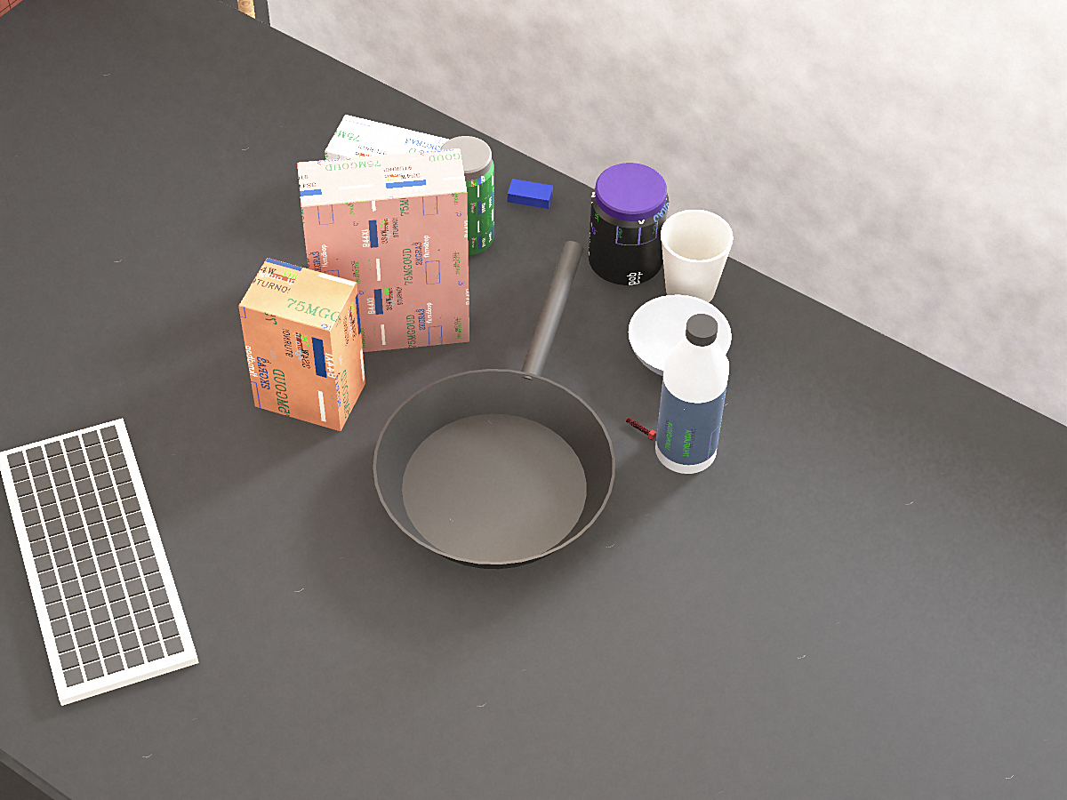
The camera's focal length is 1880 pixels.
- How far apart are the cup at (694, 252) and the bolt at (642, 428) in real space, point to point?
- 0.24m
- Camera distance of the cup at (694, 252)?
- 2.06m
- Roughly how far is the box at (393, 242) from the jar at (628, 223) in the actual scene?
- 0.27m
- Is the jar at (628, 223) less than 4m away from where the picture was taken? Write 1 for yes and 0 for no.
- 1
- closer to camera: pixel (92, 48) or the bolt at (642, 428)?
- the bolt at (642, 428)
